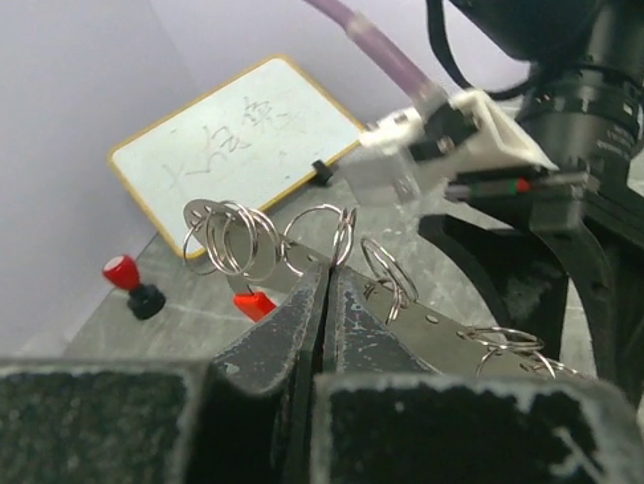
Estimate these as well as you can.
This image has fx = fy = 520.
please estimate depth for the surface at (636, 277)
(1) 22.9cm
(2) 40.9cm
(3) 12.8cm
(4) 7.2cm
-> (1)
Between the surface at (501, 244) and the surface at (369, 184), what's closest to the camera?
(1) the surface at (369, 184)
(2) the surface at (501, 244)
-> (1)
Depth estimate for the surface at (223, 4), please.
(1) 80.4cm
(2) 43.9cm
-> (1)
